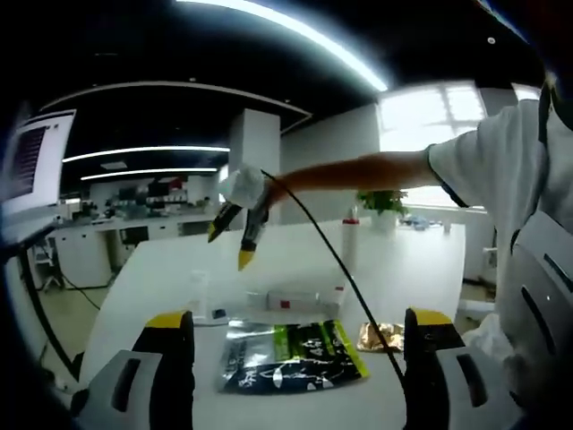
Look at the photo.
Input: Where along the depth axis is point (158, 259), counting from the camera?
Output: About 49.9 centimeters.
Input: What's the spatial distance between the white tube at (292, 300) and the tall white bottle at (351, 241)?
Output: About 24.3 centimeters.
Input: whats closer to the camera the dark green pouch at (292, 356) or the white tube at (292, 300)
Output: The dark green pouch.
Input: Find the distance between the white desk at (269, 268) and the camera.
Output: About 47.5 centimeters.
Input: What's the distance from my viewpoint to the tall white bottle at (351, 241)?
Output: About 46.1 centimeters.
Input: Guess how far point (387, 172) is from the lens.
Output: About 32.5 centimeters.
